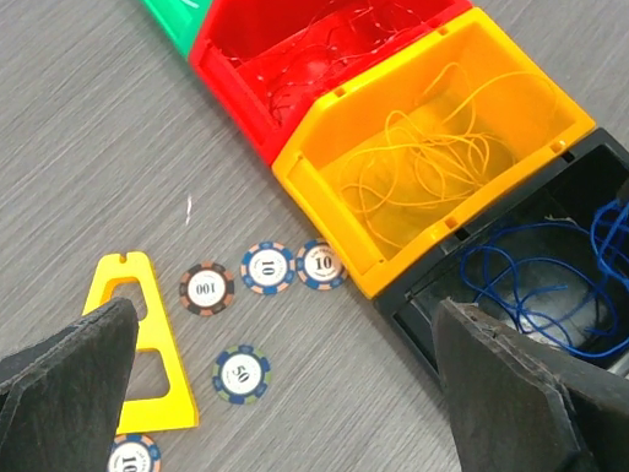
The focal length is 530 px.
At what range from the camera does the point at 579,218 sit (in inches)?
15.65

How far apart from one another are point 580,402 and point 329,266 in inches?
12.41

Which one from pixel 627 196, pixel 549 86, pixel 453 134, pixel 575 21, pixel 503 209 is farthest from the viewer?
pixel 575 21

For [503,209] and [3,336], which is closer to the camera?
[503,209]

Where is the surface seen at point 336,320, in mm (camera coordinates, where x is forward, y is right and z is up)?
(379, 15, -61)

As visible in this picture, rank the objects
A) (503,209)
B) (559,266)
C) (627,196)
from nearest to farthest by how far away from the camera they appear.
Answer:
1. (627,196)
2. (503,209)
3. (559,266)

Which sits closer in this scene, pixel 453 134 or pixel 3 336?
pixel 3 336

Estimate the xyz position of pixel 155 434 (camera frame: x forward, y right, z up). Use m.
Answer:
(0.351, -0.108, -0.134)

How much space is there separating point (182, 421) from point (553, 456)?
0.298m

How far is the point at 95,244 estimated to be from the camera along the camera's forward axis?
400mm

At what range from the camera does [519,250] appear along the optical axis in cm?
39.4

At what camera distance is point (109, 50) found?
465 millimetres

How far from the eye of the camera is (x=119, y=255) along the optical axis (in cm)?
38.1

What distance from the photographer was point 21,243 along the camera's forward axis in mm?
400

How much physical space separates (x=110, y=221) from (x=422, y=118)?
0.857ft

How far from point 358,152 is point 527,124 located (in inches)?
4.93

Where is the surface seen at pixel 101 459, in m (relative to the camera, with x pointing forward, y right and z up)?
(0.116, -0.048, -0.050)

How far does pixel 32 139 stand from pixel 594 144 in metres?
0.423

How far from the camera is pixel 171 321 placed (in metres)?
0.379

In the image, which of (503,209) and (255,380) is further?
(255,380)

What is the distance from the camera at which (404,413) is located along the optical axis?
356 millimetres

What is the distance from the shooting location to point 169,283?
38.9cm

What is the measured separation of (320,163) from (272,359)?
0.494 ft
